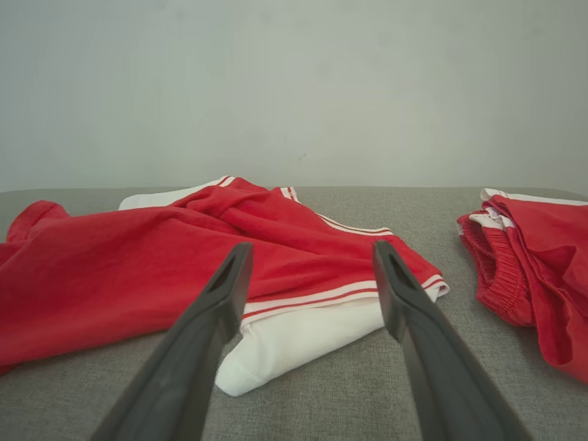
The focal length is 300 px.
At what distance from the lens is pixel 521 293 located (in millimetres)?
178

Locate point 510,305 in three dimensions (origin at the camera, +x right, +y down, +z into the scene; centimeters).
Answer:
(13.8, 5.4, 17.9)

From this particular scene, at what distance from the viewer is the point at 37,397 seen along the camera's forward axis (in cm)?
19.4

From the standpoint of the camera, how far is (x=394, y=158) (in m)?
0.545

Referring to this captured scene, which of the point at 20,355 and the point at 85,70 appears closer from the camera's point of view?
the point at 20,355

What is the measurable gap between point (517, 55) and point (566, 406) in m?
0.496

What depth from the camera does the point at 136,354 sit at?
0.686ft

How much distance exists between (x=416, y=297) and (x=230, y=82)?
0.548 meters

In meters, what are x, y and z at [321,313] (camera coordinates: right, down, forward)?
(0.019, 0.062, 0.199)

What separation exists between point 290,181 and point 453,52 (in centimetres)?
35.5

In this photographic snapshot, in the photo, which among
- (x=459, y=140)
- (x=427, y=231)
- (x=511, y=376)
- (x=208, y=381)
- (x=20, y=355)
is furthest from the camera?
(x=459, y=140)

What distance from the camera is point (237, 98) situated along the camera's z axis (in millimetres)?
548

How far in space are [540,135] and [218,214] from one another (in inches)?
21.42

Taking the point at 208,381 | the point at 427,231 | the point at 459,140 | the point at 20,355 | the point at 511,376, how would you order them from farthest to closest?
1. the point at 459,140
2. the point at 427,231
3. the point at 20,355
4. the point at 511,376
5. the point at 208,381

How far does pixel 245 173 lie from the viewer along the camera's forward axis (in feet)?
2.019

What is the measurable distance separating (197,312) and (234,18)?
1.779 ft

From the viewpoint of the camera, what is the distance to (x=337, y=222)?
0.327m

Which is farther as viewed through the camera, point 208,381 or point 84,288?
point 84,288

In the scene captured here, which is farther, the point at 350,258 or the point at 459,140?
the point at 459,140

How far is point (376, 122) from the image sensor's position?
521 mm

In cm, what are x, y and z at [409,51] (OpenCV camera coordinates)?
(18.3, -26.9, 45.8)

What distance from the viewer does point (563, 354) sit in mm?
152

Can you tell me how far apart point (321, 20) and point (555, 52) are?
367 mm
